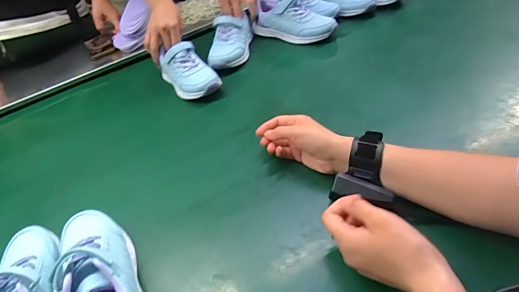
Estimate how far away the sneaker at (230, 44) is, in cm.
74.7
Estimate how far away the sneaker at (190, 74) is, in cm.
69.7
